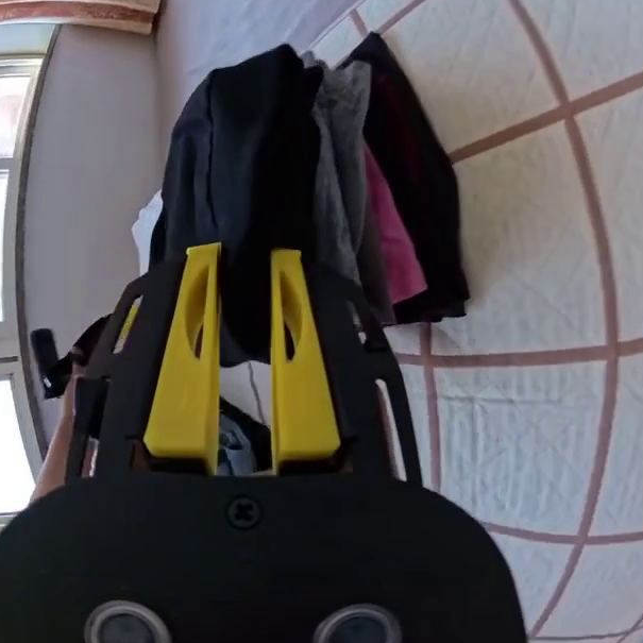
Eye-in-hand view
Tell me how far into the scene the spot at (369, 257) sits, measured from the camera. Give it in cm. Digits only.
18.8
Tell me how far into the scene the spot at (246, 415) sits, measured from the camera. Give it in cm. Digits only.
53.7
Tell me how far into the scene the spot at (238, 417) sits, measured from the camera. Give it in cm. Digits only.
53.6
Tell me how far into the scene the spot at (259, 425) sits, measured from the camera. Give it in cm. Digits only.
50.7
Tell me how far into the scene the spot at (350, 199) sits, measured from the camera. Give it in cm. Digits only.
17.0
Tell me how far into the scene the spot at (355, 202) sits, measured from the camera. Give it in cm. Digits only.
17.1
